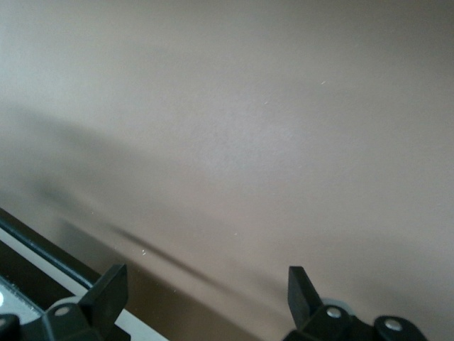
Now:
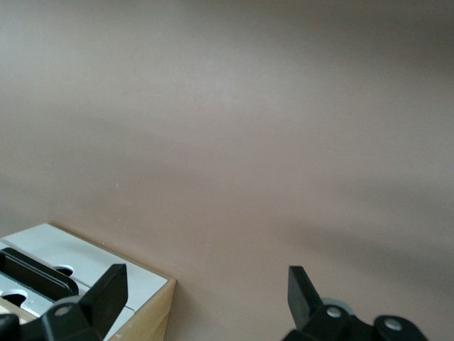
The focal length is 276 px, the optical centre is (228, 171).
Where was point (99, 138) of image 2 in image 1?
[130, 177]
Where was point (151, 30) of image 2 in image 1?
[238, 31]
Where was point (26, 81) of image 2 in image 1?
[45, 90]
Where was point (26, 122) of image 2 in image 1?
[31, 144]
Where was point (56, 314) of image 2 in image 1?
on the gripper
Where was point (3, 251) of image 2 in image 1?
out of view
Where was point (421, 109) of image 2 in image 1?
out of view
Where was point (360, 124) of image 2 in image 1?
out of view
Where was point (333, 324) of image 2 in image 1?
on the gripper
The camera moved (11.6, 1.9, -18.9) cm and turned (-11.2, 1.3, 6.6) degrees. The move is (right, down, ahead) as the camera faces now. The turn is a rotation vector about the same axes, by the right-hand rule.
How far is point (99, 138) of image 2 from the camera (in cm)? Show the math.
Match in image 1: (130, 177)
Lens distortion: small
Without the rotation = (130, 177) rotated by (11.2, -1.3, -6.6) degrees = (120, 134)
Shift in x = 120 - 99 = 21 px
Pixels from centre = 120 - 228 = -108 px
Depth = (focal length * move right - pixels from centre * move ahead) / shift = (276 * 11.6 - (-108) * (-18.9)) / 21 = (3201.6 - 2041.2) / 21 = 1160.4 / 21 = 55.3 cm
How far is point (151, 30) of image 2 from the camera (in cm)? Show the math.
Match in image 1: (238, 31)
Lens distortion: small
Without the rotation = (238, 31) rotated by (11.2, -1.3, -6.6) degrees = (211, -45)
Shift in y = -45 - 30 = -75 px
Pixels from centre = -45 - 171 = -216 px
Depth = (focal length * move down - pixels from centre * move ahead) / shift = (276 * 1.9 - (-216) * (-18.9)) / (-75) = (524.4 - 4082.4) / (-75) = -3558 / (-75) = 47.4 cm
